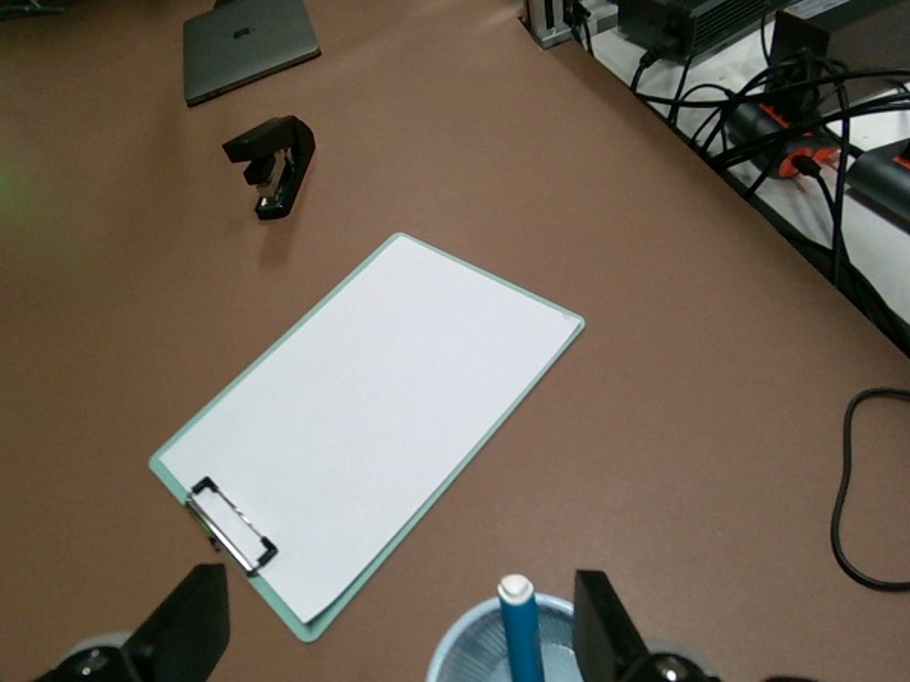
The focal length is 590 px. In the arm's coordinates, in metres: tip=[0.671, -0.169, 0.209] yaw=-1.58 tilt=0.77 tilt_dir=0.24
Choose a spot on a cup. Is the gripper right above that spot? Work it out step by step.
Cup: pixel (464, 678)
Where the gripper would land: (505, 680)
Gap right in the image ~ -0.015 m
Gap up in the image ~ -0.004 m
Image right, in the arm's axes = (cos(yaw), sin(yaw)) = (cos(-1.58), sin(-1.58)) = (-0.009, -1.000)
Image up, in the arm's axes = (-sin(yaw), cos(yaw)) = (1.000, -0.009)
Move = gap right * image right + gap up * image up = -0.015 * (-0.009, -1.000) + (-0.004) * (1.000, -0.009) = (-0.004, 0.015) m
Target = tip + move = (0.671, -0.169) + (-0.004, 0.015) = (0.667, -0.154) m
Distance to move = sqrt((-0.004)**2 + 0.015**2) = 0.016 m
Lined up (within 0.02 m)? 0.016 < 0.02, so yes
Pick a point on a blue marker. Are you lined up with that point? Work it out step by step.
Blue marker: pixel (525, 658)
Where the gripper would land: (505, 680)
Gap right in the image ~ 0.018 m
Gap up in the image ~ -0.001 m
Image right, in the arm's axes = (cos(yaw), sin(yaw)) = (cos(-1.58), sin(-1.58)) = (-0.009, -1.000)
Image up, in the arm's axes = (-sin(yaw), cos(yaw)) = (1.000, -0.009)
Move = gap right * image right + gap up * image up = 0.018 * (-0.009, -1.000) + (-0.001) * (1.000, -0.009) = (-0.001, -0.018) m
Target = tip + move = (0.671, -0.169) + (-0.001, -0.018) = (0.670, -0.187) m
Distance to move = sqrt((-0.001)**2 + (-0.018)**2) = 0.018 m
Lined up (within 0.02 m)? 0.018 < 0.02, so yes
